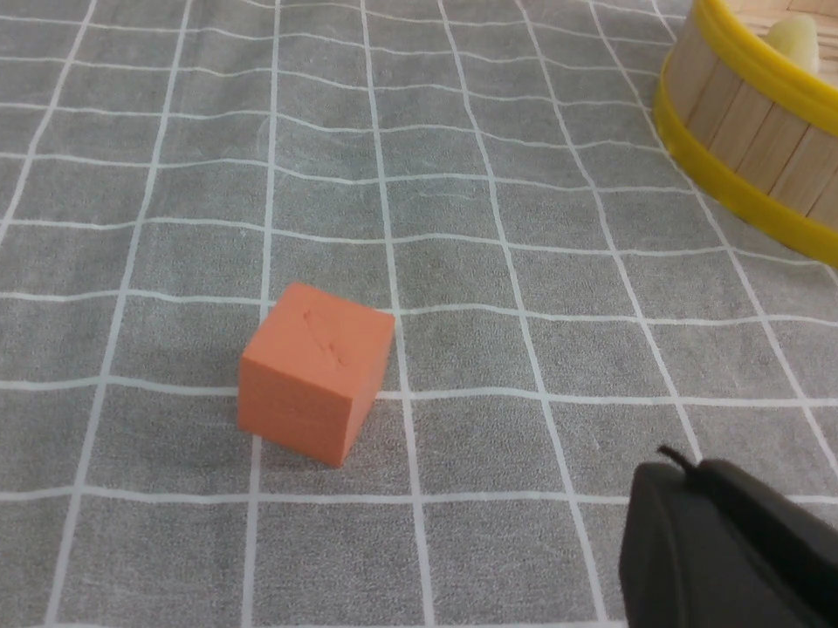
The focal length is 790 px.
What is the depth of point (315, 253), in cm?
30.6
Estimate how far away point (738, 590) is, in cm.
8.6
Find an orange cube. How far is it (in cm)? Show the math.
Pixel: (316, 351)
Endpoints: (281, 446), (340, 298)
Size in the image = √((340 − 281)² + (446 − 298)²) = 159 px
Real size ≈ 4.8 cm
Depth = focal length × real size ÷ size in the image = 790 × 4.8 ÷ 159 = 23.8 cm
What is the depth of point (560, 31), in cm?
47.3
